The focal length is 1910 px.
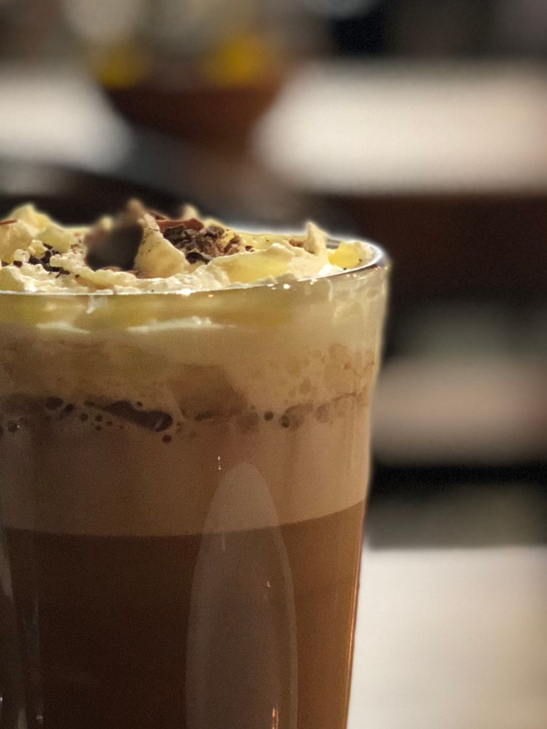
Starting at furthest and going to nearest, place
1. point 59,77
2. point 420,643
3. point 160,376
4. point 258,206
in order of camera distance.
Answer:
point 59,77 → point 258,206 → point 420,643 → point 160,376

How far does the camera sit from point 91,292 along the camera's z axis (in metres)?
0.49

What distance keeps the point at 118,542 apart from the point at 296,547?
0.18 ft

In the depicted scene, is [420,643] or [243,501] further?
[420,643]

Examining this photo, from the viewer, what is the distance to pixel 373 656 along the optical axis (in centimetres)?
97

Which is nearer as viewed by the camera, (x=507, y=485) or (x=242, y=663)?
(x=242, y=663)

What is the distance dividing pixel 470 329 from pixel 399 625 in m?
3.54

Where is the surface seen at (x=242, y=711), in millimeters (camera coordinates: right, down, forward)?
(-8, 96, 522)

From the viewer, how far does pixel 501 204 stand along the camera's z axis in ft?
8.13

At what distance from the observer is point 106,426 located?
0.49m

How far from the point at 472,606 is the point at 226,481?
59cm

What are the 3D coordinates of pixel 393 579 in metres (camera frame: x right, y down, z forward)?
(0.07, 0.12, 1.10)

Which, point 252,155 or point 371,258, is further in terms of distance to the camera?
point 252,155

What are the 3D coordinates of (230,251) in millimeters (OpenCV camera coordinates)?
(-12, -32, 543)

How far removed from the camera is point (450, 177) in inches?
97.2

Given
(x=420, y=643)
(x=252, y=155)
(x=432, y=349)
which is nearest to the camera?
(x=420, y=643)

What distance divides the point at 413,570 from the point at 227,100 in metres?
1.49

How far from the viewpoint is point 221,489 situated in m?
0.50

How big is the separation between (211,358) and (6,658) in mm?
103

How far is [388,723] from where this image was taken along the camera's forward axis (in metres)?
0.88

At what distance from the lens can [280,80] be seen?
257 cm

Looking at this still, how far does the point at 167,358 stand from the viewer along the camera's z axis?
1.60ft

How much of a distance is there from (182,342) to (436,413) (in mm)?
2941
